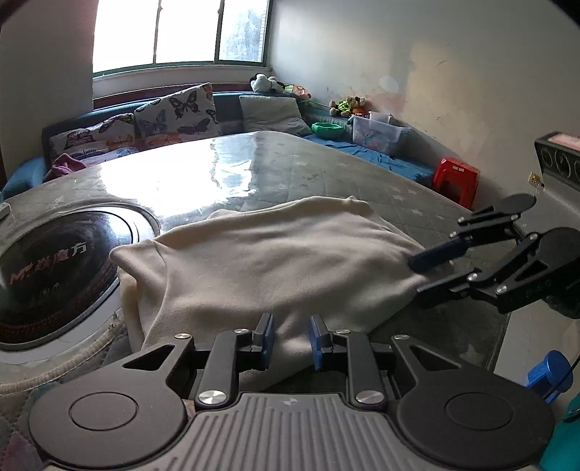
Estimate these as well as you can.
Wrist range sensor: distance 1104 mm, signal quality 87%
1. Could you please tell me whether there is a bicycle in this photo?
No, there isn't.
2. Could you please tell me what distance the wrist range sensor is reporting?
The wrist range sensor is reporting a distance of 1104 mm.
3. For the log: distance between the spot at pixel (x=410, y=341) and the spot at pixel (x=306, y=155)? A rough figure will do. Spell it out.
Twenty inches
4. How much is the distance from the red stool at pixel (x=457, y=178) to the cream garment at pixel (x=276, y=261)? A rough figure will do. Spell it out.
Seventy inches
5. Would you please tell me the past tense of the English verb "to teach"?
Taught
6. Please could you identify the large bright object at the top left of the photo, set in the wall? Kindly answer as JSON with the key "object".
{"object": "window"}
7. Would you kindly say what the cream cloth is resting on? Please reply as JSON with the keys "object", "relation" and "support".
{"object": "cream cloth", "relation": "on", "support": "table"}
